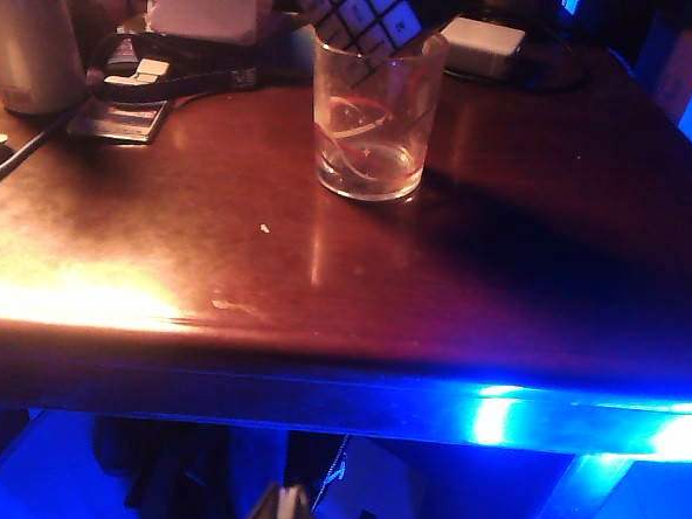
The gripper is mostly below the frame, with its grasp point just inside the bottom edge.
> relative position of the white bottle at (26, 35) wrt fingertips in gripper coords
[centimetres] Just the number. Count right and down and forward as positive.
(-21.6, -5.0, 34.9)
